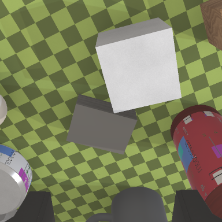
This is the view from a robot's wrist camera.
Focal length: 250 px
Q: distance from camera to the bottle at (218,164)? (Unit: centimeters) A rough figure will do. Tell me briefly.
A: The depth is 19 cm.
Q: The bottle at (218,164), left or right of the fingertips, and how much? (Unit: centimeters) A rough figure will do. Tell me briefly.
A: Looks like 8 cm right.
